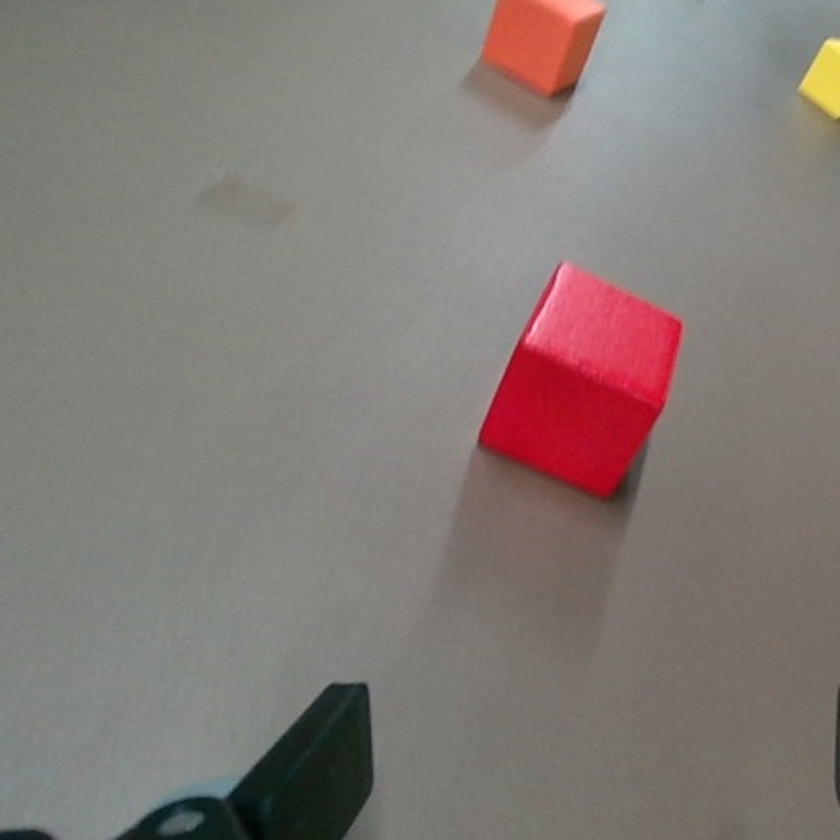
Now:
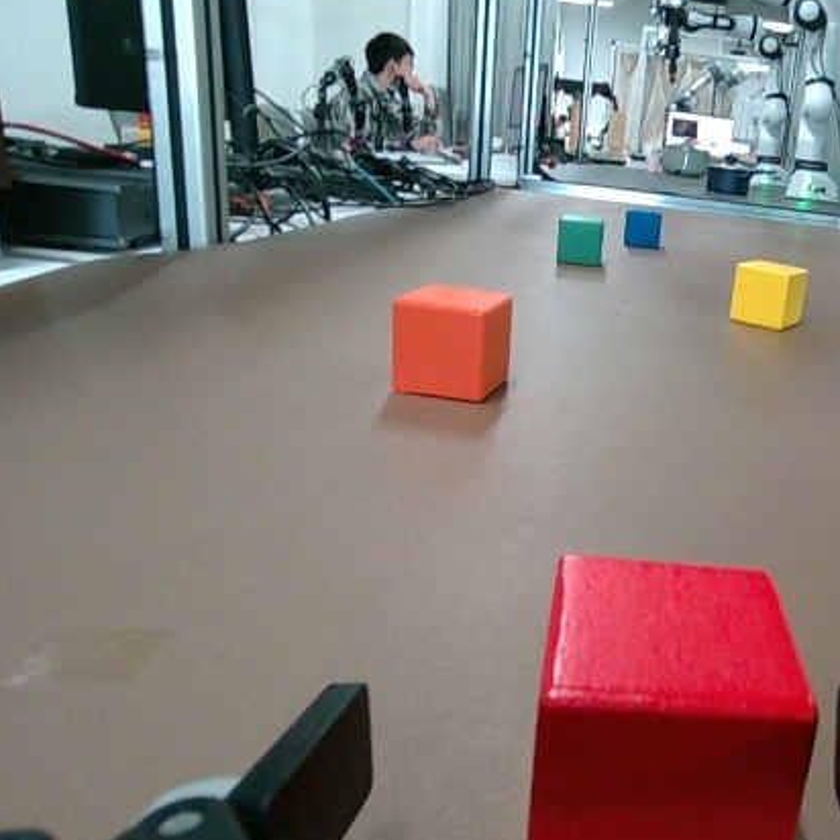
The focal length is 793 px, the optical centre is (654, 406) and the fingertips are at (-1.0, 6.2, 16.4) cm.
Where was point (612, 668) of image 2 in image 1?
[564, 339]
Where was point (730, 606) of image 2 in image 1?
[648, 332]
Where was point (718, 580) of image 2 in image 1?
[649, 314]
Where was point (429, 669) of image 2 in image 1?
[456, 296]
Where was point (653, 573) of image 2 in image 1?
[612, 294]
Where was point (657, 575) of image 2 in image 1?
[614, 297]
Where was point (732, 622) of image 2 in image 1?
[644, 341]
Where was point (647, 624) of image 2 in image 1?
[594, 323]
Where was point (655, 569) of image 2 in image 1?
[614, 292]
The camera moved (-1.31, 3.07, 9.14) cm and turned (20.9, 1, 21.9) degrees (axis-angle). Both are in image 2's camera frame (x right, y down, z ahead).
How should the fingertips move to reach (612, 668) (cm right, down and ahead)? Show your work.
Match in image 1: (564, 339)
Lens distortion: small
With the camera's turn undone = (564, 339) rotated by (-20.9, -1, -21.9) degrees = (583, 671)
Parallax in x = 583 - 612 = -29 px
Pixels from centre = 583 - 654 = -71 px
Depth = (focal length * move right - pixels from centre * move ahead) / parallax = (793 * (-1.31) - (-71) * 9.14) / (-29) = (-1038.83 - (-648.94)) / (-29) = -389.89 / (-29) = 13.4 cm
Right of the camera = (x - centre x) * depth / focal length = (612 - 654) * 13.4 / 793 = -0.7 cm
Down from the camera = (y - centre y) * depth / focal length = (668 - 406) * 13.4 / 793 = 4.4 cm
Offset = (right, down, depth) - fingertips = (-0.7, 4.4, 13.4) - (-1.0, 6.2, 16.4) = (0.3, -1.8, -3.0) cm
Between the fingers? no
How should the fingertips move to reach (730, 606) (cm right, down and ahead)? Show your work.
Match in image 1: (648, 332)
Lens distortion: small
With the camera's turn undone = (648, 332) rotated by (-20.9, -1, -21.9) degrees = (662, 630)
Parallax in x = 662 - 730 = -68 px
Pixels from centre = 662 - 654 = 8 px
Depth = (focal length * move right - pixels from centre * move ahead) / parallax = (793 * (-1.31) - 8 * 9.14) / (-68) = (-1038.83 - 73.12) / (-68) = -1111.95 / (-68) = 16.4 cm
Right of the camera = (x - centre x) * depth / focal length = (730 - 654) * 16.4 / 793 = 1.6 cm
Down from the camera = (y - centre y) * depth / focal length = (606 - 406) * 16.4 / 793 = 4.1 cm
Offset = (right, down, depth) - fingertips = (1.6, 4.1, 16.4) - (-1.0, 6.2, 16.4) = (2.6, -2.1, 0.0) cm
Between the fingers? no
